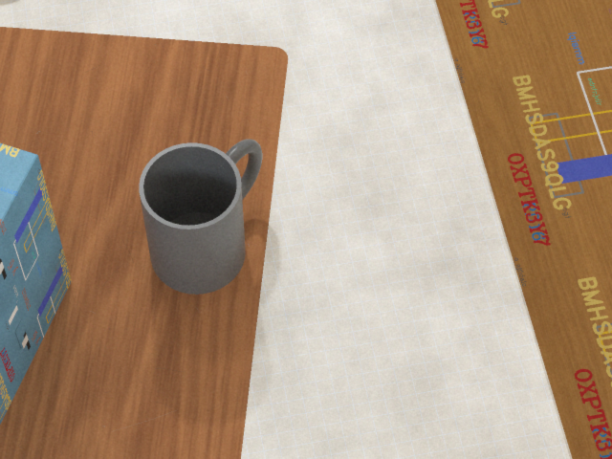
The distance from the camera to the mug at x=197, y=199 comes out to 109.3 centimetres.
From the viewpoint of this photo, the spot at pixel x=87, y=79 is 117.3 centimetres away.
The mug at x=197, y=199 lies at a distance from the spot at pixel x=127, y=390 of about 14.7 centimetres.
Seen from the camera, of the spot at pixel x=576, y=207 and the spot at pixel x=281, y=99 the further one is the spot at pixel x=576, y=207.
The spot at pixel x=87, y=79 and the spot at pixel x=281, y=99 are 15.0 centimetres apart.
